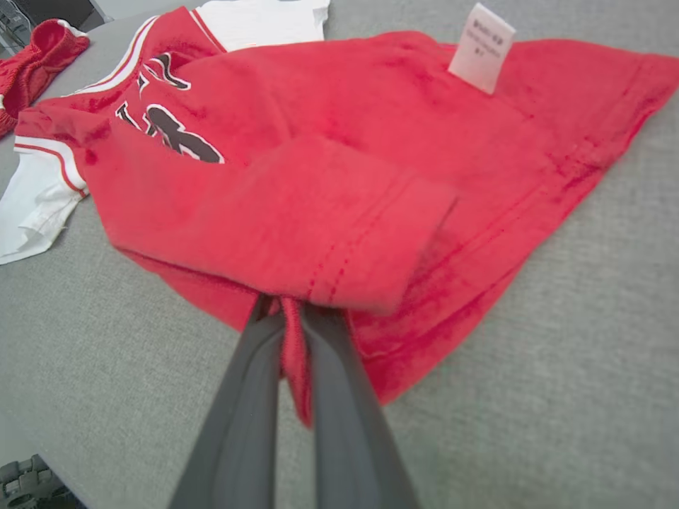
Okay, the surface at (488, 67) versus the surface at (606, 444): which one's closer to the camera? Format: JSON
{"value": "surface at (606, 444)"}
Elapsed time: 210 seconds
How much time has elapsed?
210 seconds
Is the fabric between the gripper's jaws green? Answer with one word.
No
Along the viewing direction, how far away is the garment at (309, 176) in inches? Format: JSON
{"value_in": 4.3}
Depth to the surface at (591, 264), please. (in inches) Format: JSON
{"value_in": 5.4}
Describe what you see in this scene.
A gripper with dark jaws is holding the edge of a red shirt with white sleeves and dark lettering, spread over a grey surface. A white tag sticks up from the shirt, and another piece of red fabric lies in the upper left corner. Part of a dark mechanical object shows in the lower left corner.
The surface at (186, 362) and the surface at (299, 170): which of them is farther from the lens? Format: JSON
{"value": "surface at (186, 362)"}
